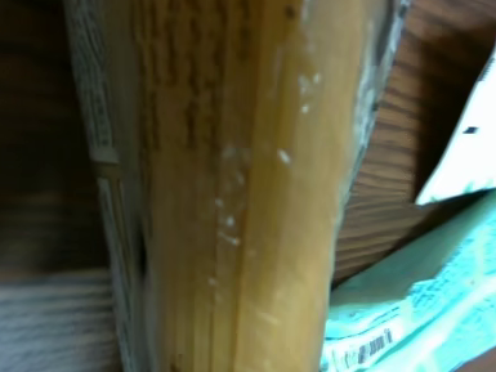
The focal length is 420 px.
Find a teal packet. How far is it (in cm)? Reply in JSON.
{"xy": [429, 309], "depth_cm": 15.7}
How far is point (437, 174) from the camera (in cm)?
15.9
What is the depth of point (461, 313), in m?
0.163
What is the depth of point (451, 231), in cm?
16.9
